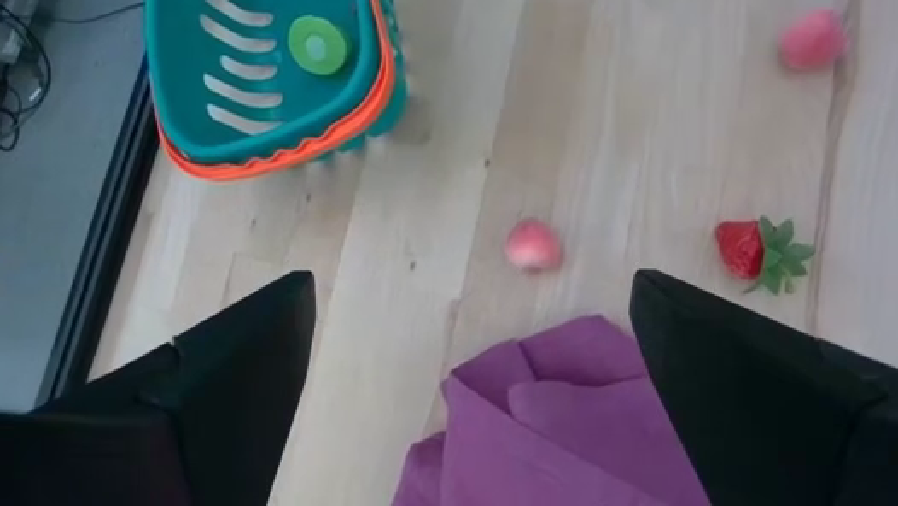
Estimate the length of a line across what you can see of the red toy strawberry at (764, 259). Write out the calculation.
True size ≈ 3.6 cm
Edge pixels: (764, 217), (764, 288)
Size in pixels = 288 - 217 = 71 px
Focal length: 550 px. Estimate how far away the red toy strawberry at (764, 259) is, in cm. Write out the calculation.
Distance = focal length · true size / size in pixels = 550 · 3.6 / 71 = 27.9 cm
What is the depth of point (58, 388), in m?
0.441
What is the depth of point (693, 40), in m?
0.338
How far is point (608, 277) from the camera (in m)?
0.325
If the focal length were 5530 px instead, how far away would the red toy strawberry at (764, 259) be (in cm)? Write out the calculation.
Distance = focal length · true size / size in pixels = 5530 · 3.6 / 71 = 280.4 cm
